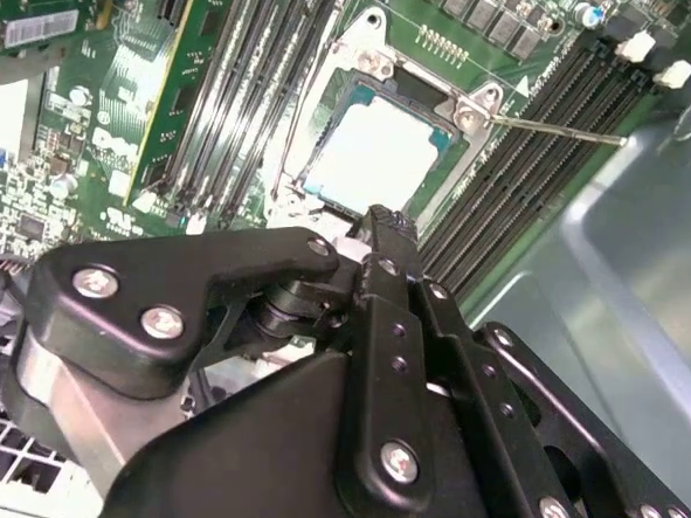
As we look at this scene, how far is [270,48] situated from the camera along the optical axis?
7.07 inches

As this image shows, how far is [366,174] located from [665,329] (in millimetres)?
125

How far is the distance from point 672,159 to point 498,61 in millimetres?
78

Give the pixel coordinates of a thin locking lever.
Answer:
(551,128)

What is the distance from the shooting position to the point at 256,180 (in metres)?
0.212

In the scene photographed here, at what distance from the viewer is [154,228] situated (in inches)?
9.02

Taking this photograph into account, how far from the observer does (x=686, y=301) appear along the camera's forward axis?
148mm

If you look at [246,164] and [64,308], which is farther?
[246,164]

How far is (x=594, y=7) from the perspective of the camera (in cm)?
16.5

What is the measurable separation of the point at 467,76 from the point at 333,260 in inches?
4.47

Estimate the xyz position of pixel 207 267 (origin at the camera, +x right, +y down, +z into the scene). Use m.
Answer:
(-0.025, 0.002, 0.085)

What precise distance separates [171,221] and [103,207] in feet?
0.140

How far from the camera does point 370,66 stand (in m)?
0.179

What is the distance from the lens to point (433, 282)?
135mm

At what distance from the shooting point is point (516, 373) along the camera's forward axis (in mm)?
108

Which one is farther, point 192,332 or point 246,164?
point 246,164

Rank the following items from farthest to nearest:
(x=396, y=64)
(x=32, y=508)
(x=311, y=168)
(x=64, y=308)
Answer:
(x=32, y=508)
(x=311, y=168)
(x=396, y=64)
(x=64, y=308)

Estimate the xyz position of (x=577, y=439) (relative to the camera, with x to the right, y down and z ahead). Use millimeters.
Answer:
(49, 38, 96)
